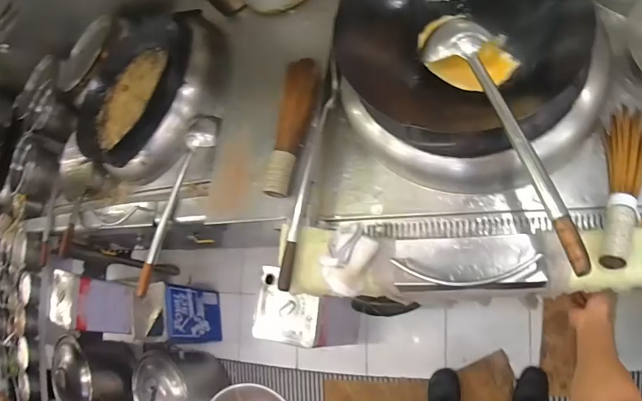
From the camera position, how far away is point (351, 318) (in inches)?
57.37

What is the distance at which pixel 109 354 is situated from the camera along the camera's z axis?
2045 millimetres

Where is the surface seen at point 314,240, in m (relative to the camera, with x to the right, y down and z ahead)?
(-0.012, 0.075, 0.785)

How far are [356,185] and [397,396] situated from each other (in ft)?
3.285

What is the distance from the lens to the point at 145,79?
1135mm

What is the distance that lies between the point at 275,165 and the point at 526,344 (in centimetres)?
111.4

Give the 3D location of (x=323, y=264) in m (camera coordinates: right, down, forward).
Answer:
(0.003, 0.111, 0.709)

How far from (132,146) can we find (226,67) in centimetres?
35.8

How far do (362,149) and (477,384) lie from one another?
984mm

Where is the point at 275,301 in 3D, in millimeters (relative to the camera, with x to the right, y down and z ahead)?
(-159, 325, 1323)

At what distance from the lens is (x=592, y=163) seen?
63.0 centimetres

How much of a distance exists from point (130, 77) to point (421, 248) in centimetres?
108.4

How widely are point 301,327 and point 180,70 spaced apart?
0.868m

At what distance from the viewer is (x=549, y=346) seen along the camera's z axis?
47.72 inches

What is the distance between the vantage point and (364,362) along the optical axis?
60.48 inches

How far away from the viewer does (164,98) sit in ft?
3.625

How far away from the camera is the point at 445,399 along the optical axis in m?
1.309

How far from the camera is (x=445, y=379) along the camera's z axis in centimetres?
135.3
